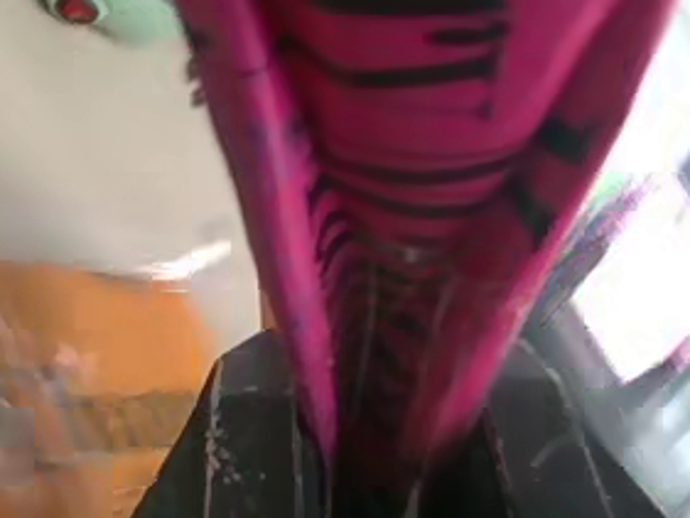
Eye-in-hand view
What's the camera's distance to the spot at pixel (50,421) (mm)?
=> 238
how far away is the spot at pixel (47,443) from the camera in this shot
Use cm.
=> 23.2
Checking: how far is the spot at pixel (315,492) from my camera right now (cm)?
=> 6.4
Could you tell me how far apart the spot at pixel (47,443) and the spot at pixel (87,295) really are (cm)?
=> 6.9
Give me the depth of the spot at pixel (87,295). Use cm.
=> 29.1
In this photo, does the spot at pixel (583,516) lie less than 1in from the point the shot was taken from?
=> no
